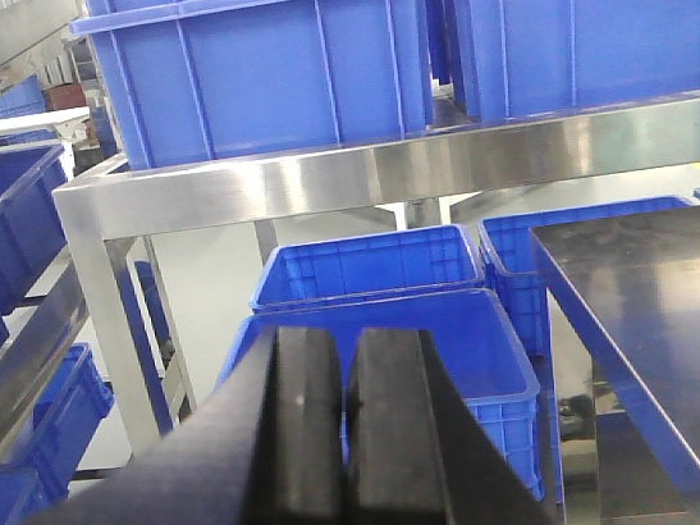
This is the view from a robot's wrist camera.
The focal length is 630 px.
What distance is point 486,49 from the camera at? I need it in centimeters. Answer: 61.7 cm
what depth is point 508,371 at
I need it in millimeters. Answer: 911 mm
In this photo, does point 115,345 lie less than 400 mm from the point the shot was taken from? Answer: No
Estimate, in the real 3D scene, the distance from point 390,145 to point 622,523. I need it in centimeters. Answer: 56.2 cm
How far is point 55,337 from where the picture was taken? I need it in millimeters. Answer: 997 mm
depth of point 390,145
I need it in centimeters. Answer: 58.4 cm
